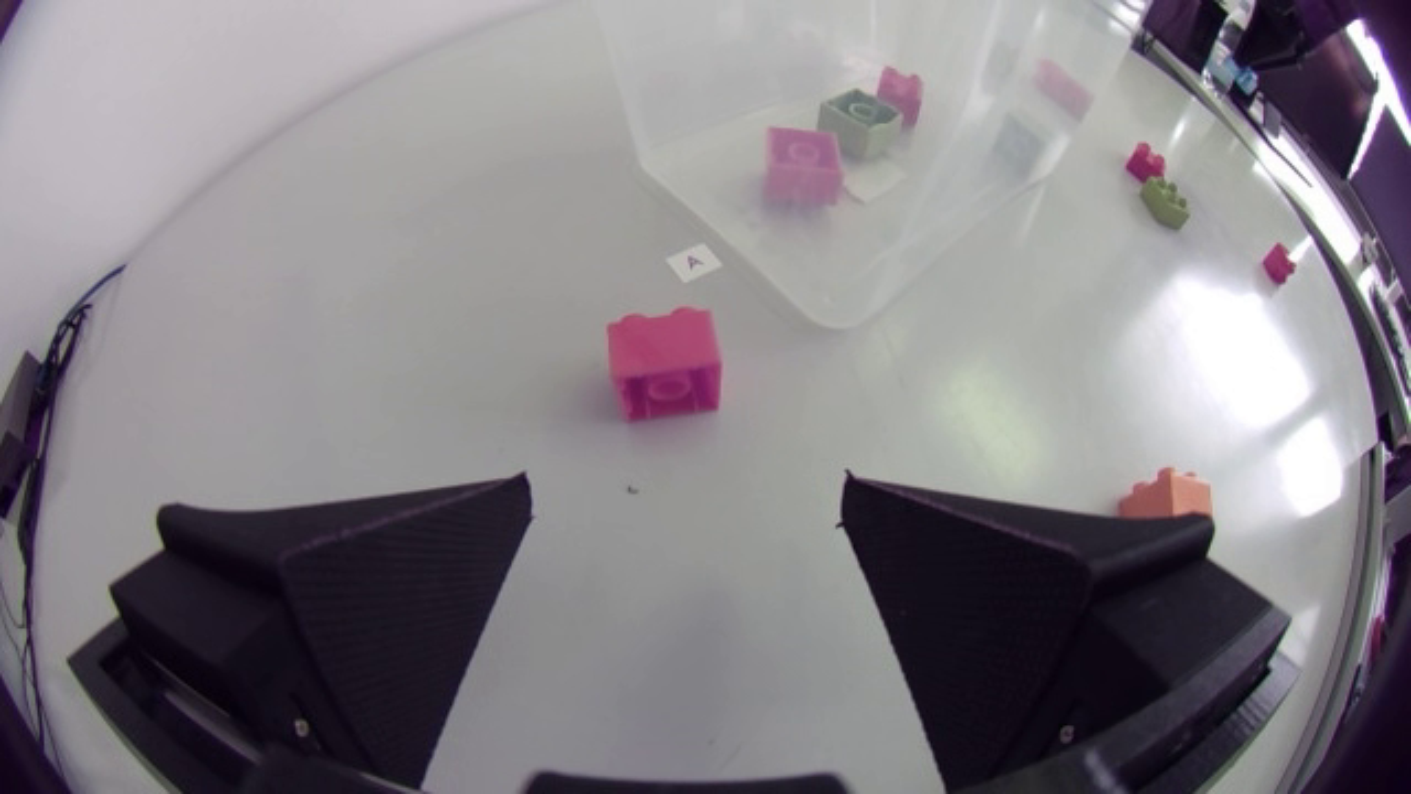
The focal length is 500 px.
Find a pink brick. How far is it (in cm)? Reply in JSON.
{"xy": [664, 351], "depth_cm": 14.3}
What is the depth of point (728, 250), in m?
0.203
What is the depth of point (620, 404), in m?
0.169
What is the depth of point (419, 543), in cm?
6.3
